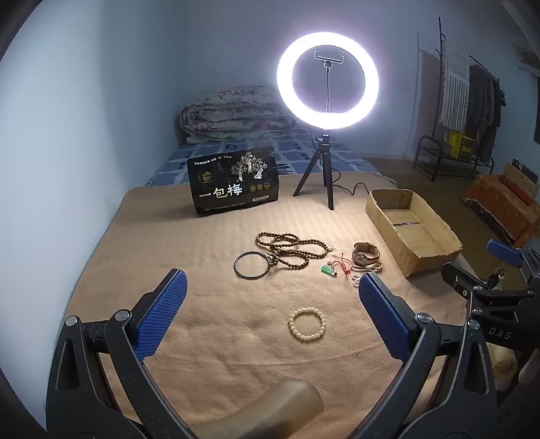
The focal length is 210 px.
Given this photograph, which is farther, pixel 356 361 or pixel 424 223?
pixel 424 223

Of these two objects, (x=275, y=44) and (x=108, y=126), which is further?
(x=275, y=44)

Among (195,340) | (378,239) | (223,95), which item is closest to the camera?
(195,340)

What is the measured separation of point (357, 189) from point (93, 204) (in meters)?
0.825

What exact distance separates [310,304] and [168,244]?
1.110ft

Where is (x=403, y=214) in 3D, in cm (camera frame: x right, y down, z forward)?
(38.8, 0.6, 52.0)

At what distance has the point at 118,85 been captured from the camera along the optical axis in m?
0.469

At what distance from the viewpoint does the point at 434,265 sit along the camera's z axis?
0.328 meters

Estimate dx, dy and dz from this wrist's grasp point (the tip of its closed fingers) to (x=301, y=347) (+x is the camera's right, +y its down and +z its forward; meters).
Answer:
(0.047, 0.165, 0.131)

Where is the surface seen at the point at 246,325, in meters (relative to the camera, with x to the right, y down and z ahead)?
(-0.038, 0.179, 0.297)

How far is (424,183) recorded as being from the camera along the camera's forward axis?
1489mm

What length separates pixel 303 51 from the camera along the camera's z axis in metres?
0.372

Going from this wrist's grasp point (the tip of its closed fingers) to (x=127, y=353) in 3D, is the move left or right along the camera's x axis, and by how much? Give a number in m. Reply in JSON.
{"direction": "left", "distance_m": 0.047}

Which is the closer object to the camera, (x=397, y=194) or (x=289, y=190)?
(x=397, y=194)

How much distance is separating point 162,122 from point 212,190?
0.701 m

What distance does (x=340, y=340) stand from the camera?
0.869ft

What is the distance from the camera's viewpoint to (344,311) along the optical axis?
0.308m

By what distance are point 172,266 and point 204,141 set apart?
0.985 m

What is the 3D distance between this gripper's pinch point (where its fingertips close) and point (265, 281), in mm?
254

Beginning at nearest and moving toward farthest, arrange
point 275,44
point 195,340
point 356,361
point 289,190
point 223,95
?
point 356,361, point 195,340, point 289,190, point 223,95, point 275,44

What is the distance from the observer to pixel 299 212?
553mm

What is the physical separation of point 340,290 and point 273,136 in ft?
3.620

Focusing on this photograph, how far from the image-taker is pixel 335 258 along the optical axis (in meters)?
0.412

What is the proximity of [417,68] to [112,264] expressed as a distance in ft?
8.908

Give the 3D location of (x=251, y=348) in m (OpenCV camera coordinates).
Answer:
(-0.028, 0.201, 0.262)

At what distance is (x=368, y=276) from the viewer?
0.325ft

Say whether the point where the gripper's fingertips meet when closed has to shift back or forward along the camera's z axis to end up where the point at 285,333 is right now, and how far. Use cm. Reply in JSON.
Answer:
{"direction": "forward", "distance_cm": 15.2}
